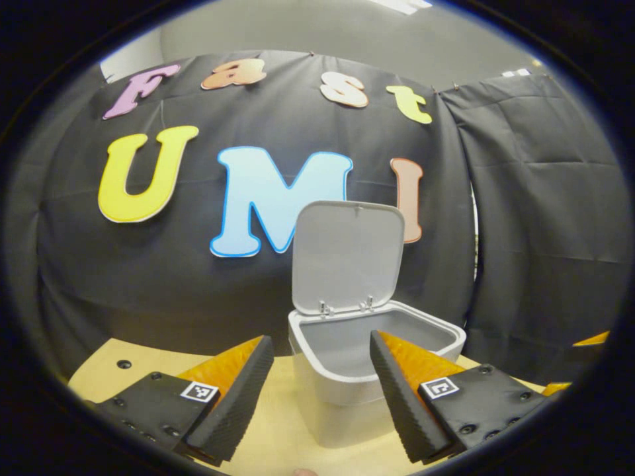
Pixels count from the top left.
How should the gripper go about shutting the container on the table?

Push the raised lid gently forward and down.

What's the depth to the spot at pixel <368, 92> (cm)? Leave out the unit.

70.8

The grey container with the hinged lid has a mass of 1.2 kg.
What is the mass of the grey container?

1.2 kg

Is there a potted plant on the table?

No.

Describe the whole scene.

A grey container with a hinged lid sits on a light wooden table, with two black and orange gripper fingers in front of it. Behind it hangs a black curtain decorated with large colourful letters. The view is through a round wide-angle lens with dark corners.

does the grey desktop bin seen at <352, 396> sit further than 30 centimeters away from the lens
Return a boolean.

false

